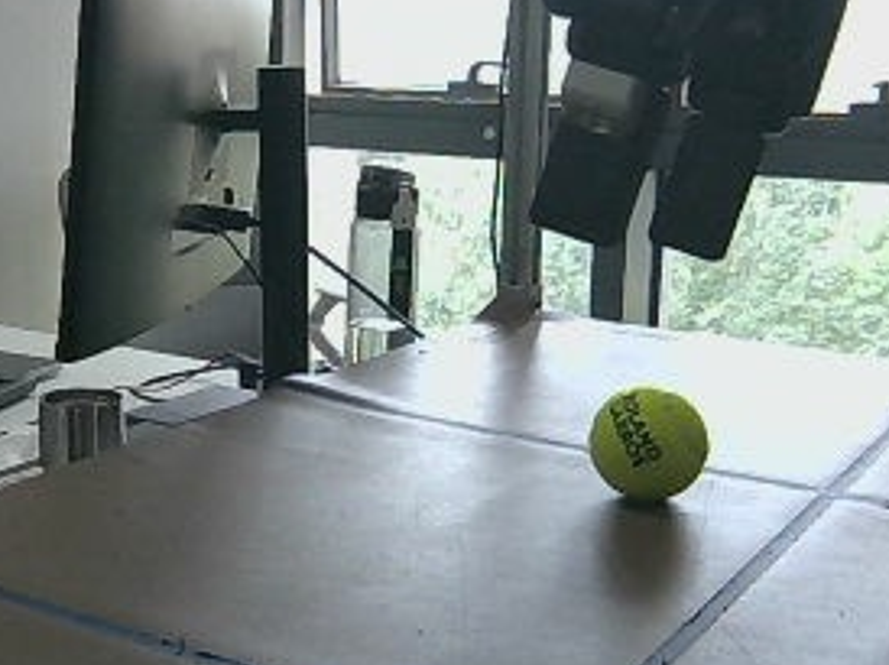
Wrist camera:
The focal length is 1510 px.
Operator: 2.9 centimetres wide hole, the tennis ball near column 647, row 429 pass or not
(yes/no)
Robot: no
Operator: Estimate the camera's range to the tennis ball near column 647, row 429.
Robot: about 86.8 centimetres
